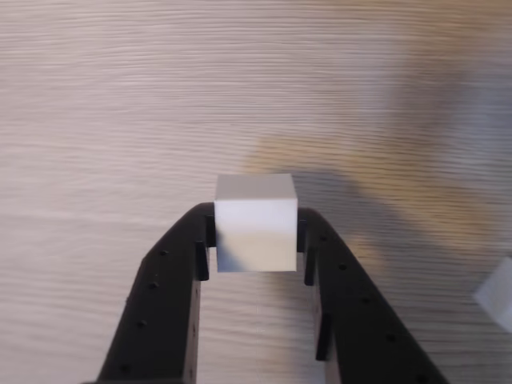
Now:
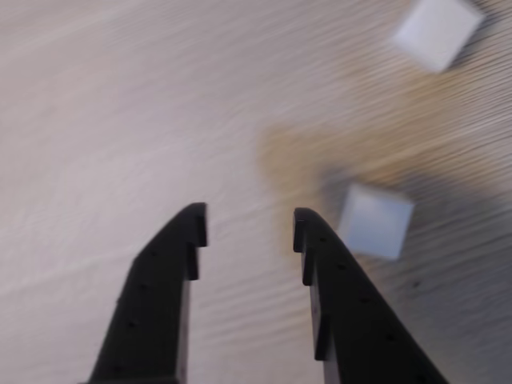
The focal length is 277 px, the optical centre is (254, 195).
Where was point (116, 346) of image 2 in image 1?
on the gripper
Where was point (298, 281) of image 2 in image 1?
hidden
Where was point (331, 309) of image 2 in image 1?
on the gripper
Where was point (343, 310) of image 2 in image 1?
on the gripper
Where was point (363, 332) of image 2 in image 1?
on the gripper
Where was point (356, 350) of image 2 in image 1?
on the gripper
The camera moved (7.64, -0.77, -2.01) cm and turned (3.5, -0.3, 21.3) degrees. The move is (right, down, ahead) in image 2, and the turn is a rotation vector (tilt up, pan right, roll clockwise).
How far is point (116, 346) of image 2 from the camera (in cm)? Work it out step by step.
Match in image 1: it moves with the camera, so can't triangulate
Estimated depth: about 6.5 cm
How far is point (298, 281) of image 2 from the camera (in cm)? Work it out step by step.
Match in image 1: hidden, so can't triangulate
Estimated depth: about 17.2 cm
